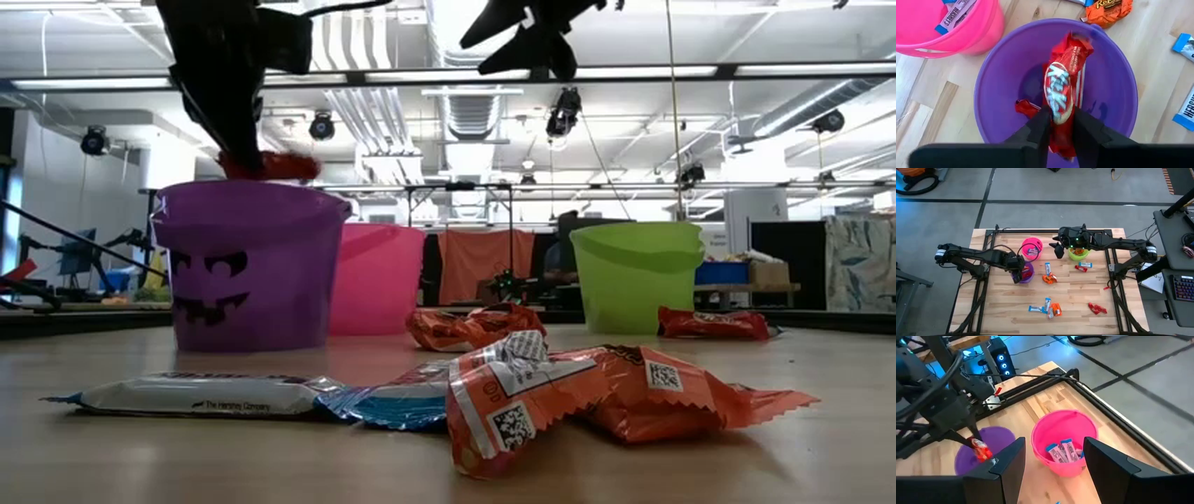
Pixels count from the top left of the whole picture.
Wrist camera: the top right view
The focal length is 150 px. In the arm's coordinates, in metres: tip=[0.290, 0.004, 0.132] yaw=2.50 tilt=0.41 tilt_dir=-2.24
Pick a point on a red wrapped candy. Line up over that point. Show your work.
Red wrapped candy: pixel (1061, 86)
Where the gripper would land: (1060, 111)
Error right in the picture ≈ -0.001 m
Error up in the picture ≈ 0.017 m
Picture right, in the arm's axes = (cos(yaw), sin(yaw)) = (cos(2.50), sin(2.50)) = (-0.801, 0.598)
Picture up, in the arm's axes = (-sin(yaw), cos(yaw)) = (-0.598, -0.801)
Move = error right · picture right + error up · picture up = -0.001 · (-0.801, 0.598) + 0.017 · (-0.598, -0.801) = (-0.009, -0.014) m
Target = tip + move = (0.290, 0.004) + (-0.009, -0.014) = (0.281, -0.010) m
Distance to move = √((-0.009)² + (-0.014)²) = 0.017 m
Lined up already (within 0.02 m)? 0.017 < 0.02, so yes
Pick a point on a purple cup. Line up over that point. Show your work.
Purple cup: pixel (991, 70)
Where the gripper would land: (1060, 111)
Error right in the picture ≈ -0.061 m
Error up in the picture ≈ 0.035 m
Picture right, in the arm's axes = (cos(yaw), sin(yaw)) = (cos(2.50), sin(2.50)) = (-0.801, 0.598)
Picture up, in the arm's axes = (-sin(yaw), cos(yaw)) = (-0.598, -0.801)
Move = error right · picture right + error up · picture up = -0.061 · (-0.801, 0.598) + 0.035 · (-0.598, -0.801) = (0.028, -0.065) m
Target = tip + move = (0.290, 0.004) + (0.028, -0.065) = (0.318, -0.061) m
Distance to move = √(0.028² + (-0.065)²) = 0.071 m
Lined up already (within 0.02 m)? 0.071 ≥ 0.02, so no
